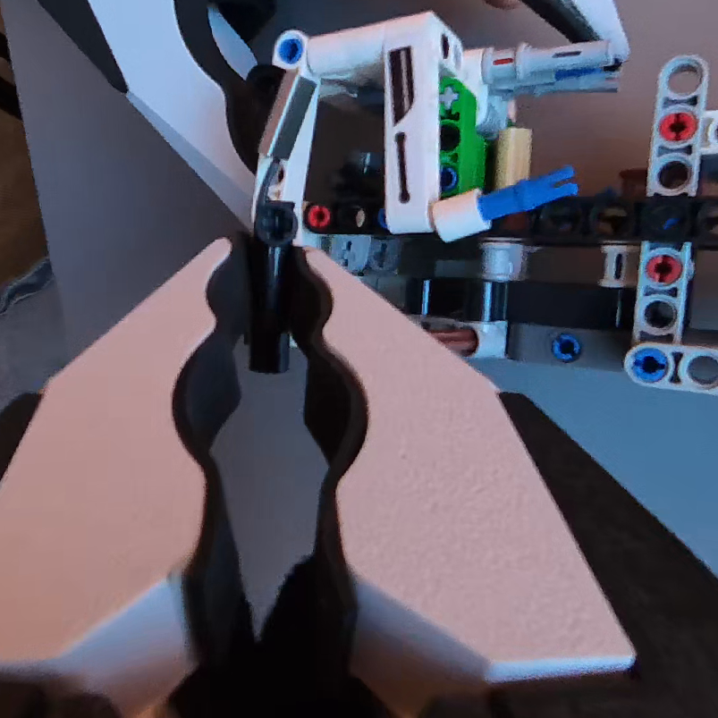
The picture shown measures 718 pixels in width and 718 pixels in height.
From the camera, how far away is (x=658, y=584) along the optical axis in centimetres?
7.5

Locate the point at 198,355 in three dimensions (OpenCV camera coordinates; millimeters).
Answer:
(-23, -1, 100)

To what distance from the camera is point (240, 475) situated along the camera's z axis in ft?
0.725

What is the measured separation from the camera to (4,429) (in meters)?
0.085

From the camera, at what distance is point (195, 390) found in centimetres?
9.7

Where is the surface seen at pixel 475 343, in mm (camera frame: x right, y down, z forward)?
(22, -3, 148)

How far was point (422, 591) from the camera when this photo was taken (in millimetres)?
72

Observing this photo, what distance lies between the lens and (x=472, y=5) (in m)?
0.219

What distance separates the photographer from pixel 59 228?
27.2cm

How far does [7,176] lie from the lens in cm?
137.4

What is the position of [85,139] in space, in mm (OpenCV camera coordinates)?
(-111, -88, 274)

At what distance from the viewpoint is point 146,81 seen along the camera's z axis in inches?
6.45
